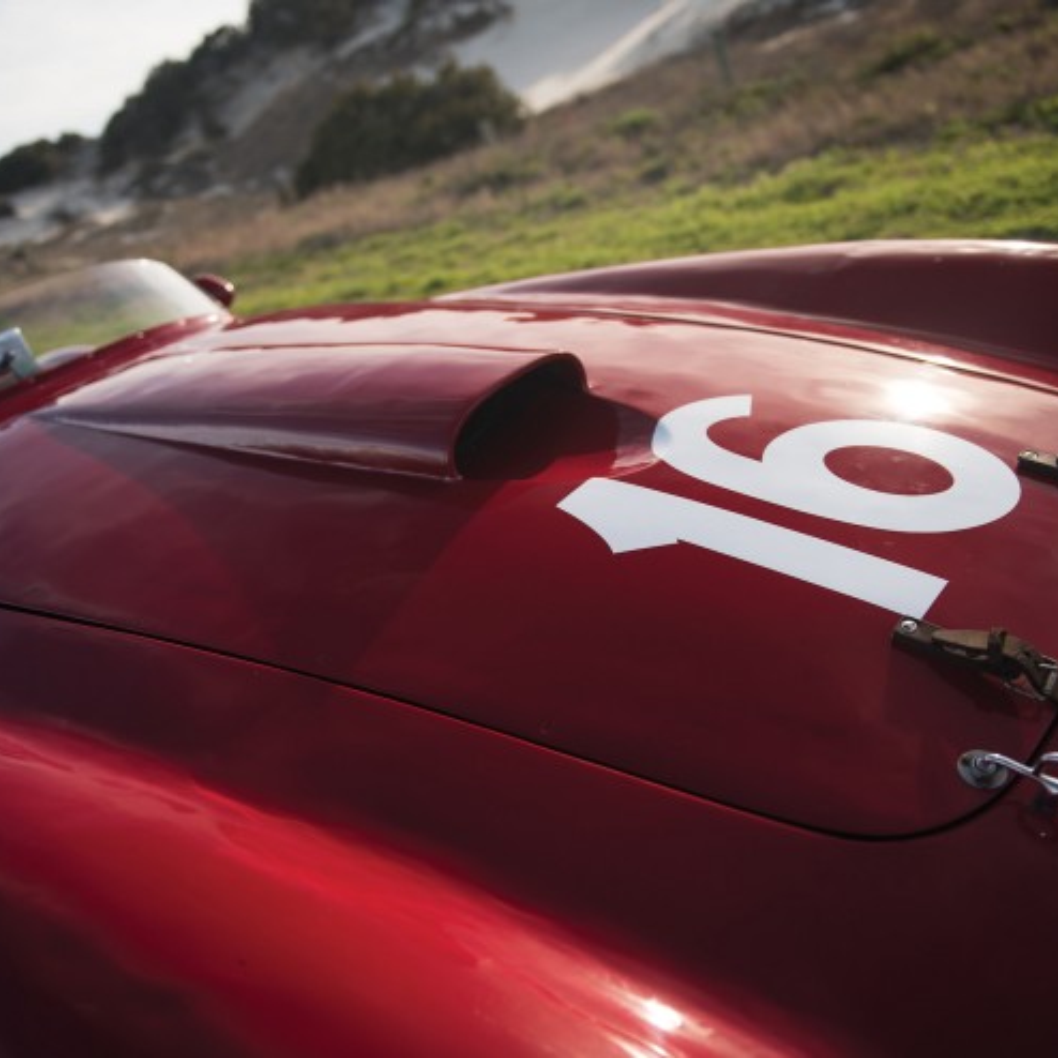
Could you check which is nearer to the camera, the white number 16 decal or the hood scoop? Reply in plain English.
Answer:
Depth-wise, of the white number 16 decal and the hood scoop, the nearer is the white number 16 decal.
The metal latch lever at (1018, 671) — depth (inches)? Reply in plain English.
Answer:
The metal latch lever at (1018, 671) lies at roughly 25.8 inches from the camera.
